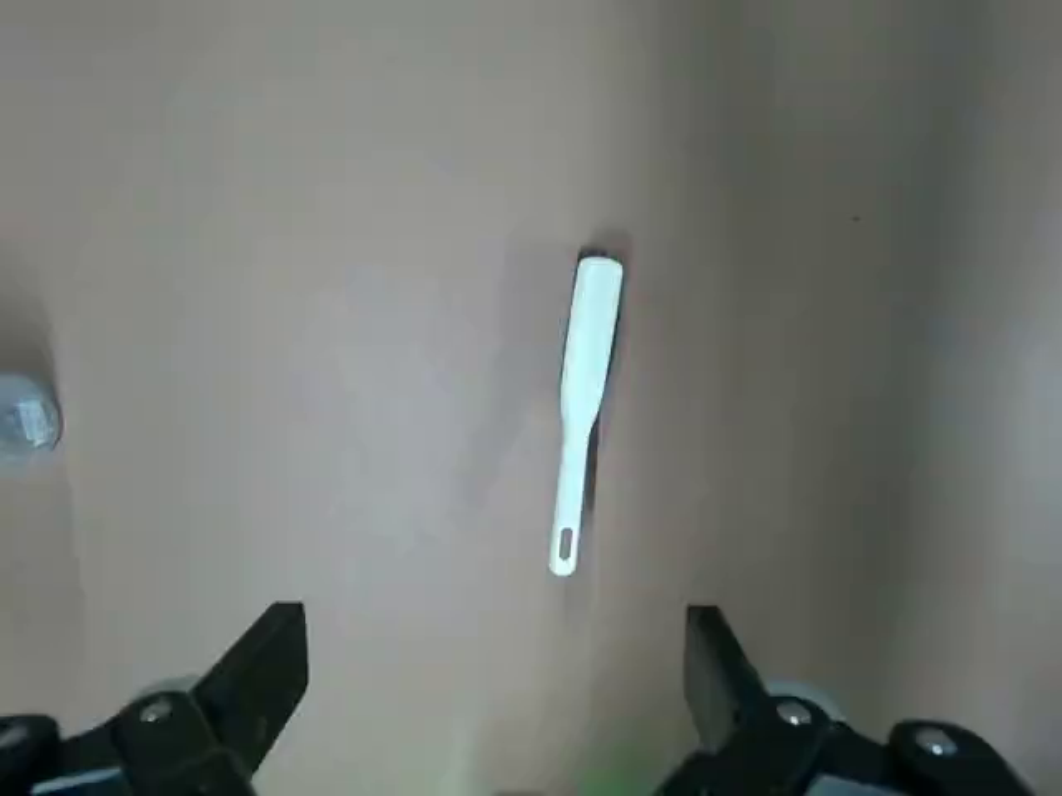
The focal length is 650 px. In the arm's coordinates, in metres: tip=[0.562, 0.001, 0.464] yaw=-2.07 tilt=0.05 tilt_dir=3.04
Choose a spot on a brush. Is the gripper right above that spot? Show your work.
Brush: at (599, 274)
Where the gripper would land: (523, 377)
Offset right in the image ≈ 0.064 m
Offset up in the image ≈ 0.093 m
Image right, in the arm's axes = (cos(yaw), sin(yaw)) = (cos(-2.07), sin(-2.07)) = (-0.479, -0.878)
Image up, in the arm's axes = (-sin(yaw), cos(yaw)) = (0.878, -0.479)
Move = offset right × image right + offset up × image up = 0.064 × (-0.479, -0.878) + 0.093 × (0.878, -0.479) = (0.051, -0.101) m
New position = tip + move = (0.562, 0.001) + (0.051, -0.101) = (0.613, -0.100) m
Distance to move = √(0.051² + (-0.101)²) = 0.113 m
Lined up (within 0.02 m)? 0.113 ≥ 0.02, so no
